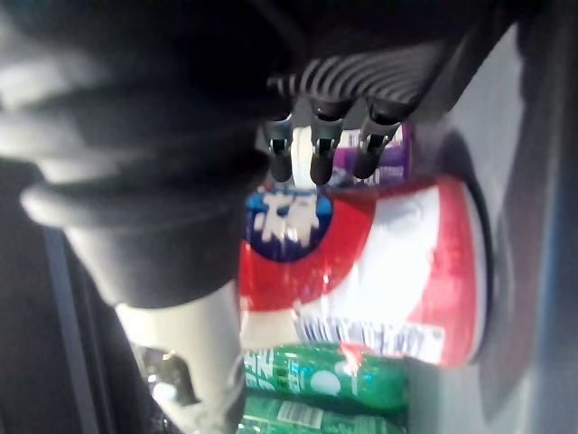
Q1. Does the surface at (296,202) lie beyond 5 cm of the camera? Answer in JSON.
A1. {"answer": true}

